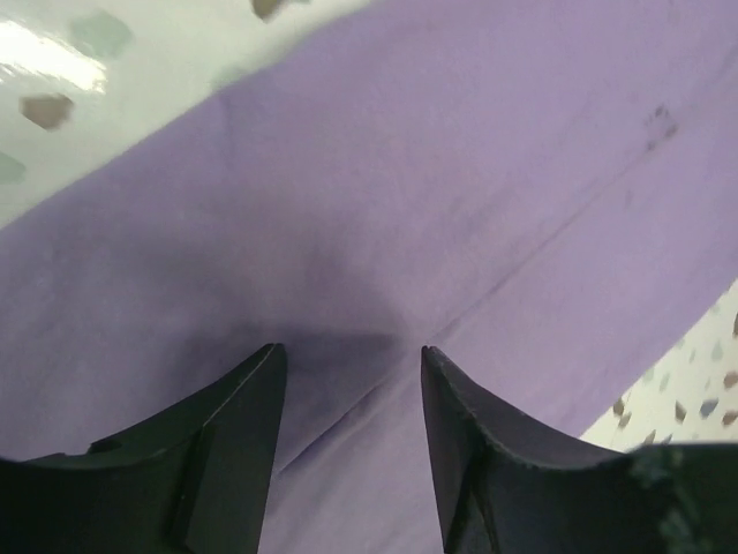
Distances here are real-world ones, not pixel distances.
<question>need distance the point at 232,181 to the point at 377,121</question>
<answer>52 mm</answer>
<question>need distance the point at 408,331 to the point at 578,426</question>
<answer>122 mm</answer>
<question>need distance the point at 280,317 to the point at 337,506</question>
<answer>83 mm</answer>
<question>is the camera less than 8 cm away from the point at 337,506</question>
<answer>No</answer>
